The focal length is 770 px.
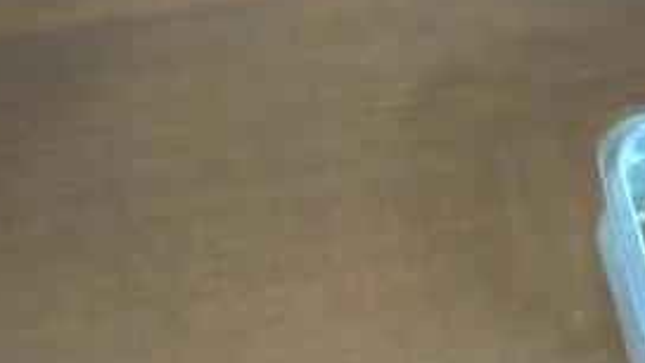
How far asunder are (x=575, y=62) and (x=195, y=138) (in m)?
0.214

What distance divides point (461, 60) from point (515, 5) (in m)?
0.047

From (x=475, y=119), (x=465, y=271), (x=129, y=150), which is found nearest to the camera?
(x=465, y=271)

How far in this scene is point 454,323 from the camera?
0.379 meters

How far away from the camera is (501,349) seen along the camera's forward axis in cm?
36.9

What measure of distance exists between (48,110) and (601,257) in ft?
1.032

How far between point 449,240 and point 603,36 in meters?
0.147

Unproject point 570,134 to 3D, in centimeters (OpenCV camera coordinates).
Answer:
(13.3, -2.6, 39.9)

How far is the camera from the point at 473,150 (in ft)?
1.335

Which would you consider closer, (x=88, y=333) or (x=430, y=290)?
(x=430, y=290)

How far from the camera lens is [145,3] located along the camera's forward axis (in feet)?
1.561

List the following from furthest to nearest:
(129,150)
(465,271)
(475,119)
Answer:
(129,150), (475,119), (465,271)

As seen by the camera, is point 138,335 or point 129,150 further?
point 129,150

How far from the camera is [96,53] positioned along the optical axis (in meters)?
0.470

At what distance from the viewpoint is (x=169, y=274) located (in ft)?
1.365

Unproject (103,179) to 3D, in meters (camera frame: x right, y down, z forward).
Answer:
(-0.115, -0.001, 0.441)

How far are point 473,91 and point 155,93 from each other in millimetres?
178

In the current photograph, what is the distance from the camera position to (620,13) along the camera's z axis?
16.43 inches

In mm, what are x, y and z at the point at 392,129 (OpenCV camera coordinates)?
(39, -28, 419)

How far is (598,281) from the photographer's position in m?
0.371

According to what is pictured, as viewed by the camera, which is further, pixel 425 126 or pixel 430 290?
pixel 425 126

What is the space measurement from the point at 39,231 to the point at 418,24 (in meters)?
0.233

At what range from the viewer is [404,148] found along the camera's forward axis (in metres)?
0.415
